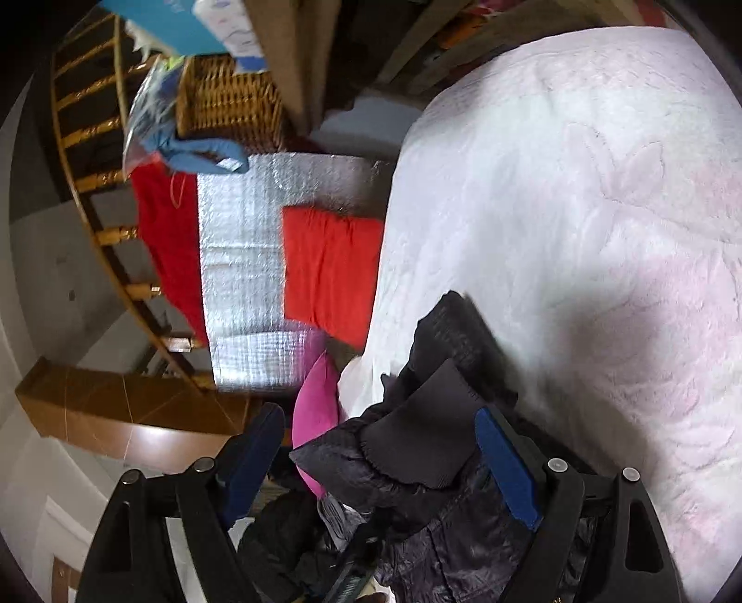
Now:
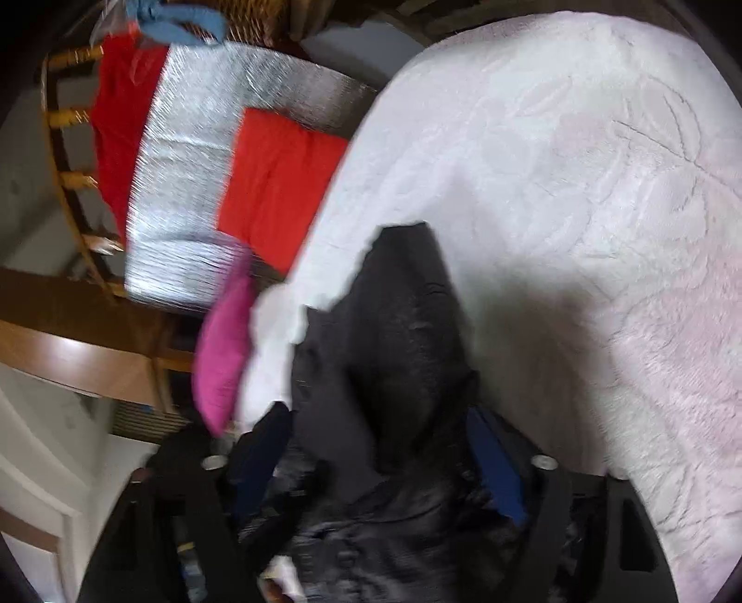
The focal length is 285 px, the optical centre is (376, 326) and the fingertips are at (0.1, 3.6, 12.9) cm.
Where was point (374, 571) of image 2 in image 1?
[456, 570]
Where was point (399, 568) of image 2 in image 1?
[472, 560]
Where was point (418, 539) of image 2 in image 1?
[481, 529]
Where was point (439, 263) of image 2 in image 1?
[475, 322]
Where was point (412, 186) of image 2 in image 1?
[438, 267]
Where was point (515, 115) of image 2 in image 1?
[490, 194]
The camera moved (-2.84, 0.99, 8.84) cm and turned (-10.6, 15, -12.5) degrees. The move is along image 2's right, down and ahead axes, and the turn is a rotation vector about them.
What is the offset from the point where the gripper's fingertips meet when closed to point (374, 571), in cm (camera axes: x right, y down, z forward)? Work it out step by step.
Match in image 1: (456, 570)
Lens distortion: too large to triangulate
Estimated depth ≈ 17.7 cm
Right of the camera ≈ -0.1 cm
Down from the camera ≈ 20.9 cm
From the fingertips = (right, down, depth) - fingertips = (-0.1, 20.9, 17.7) - (0.1, 3.6, 12.9) = (-0.2, 17.3, 4.8) cm
Would closing now pinch that exact spot? no
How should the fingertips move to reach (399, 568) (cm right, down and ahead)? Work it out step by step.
Match in image 1: (472, 560)
Lens distortion: too large to triangulate
Estimated depth ≈ 15.7 cm
Right of the camera ≈ 1.8 cm
Down from the camera ≈ 18.2 cm
From the fingertips = (right, down, depth) - fingertips = (1.8, 18.2, 15.7) - (0.1, 3.6, 12.9) = (1.7, 14.6, 2.8) cm
Would closing now pinch that exact spot? no
